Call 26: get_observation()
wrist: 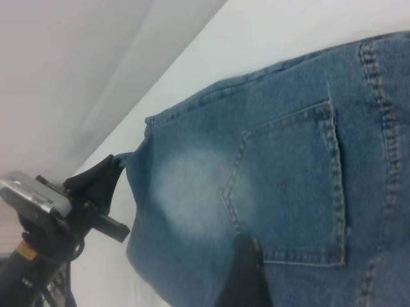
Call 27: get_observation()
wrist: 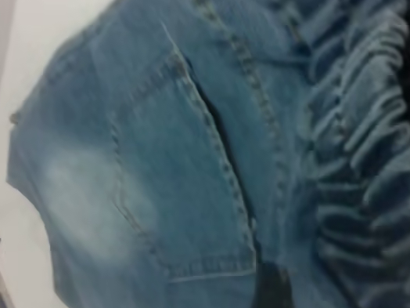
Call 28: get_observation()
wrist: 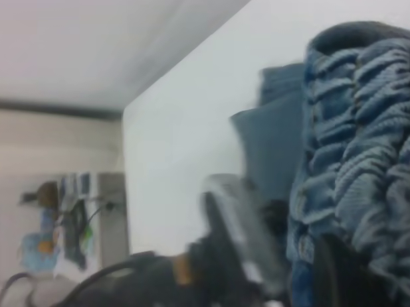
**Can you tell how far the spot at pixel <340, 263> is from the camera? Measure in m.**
0.104 m

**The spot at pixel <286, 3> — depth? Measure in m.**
0.440 m

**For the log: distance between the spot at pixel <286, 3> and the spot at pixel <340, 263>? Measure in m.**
0.390 m

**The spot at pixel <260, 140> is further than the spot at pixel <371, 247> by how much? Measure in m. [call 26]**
0.088 m

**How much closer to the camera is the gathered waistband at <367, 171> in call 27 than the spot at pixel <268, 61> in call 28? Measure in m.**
0.362 m

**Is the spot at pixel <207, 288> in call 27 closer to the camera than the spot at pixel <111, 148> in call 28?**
yes

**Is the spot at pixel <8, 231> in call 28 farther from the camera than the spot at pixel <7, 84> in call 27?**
yes

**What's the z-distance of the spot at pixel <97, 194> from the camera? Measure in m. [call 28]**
1.658 m

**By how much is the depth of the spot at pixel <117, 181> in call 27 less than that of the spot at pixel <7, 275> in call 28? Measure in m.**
2.309 m

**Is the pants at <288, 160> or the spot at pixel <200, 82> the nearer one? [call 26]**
the pants at <288, 160>

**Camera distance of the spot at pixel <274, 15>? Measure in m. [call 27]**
0.163 m

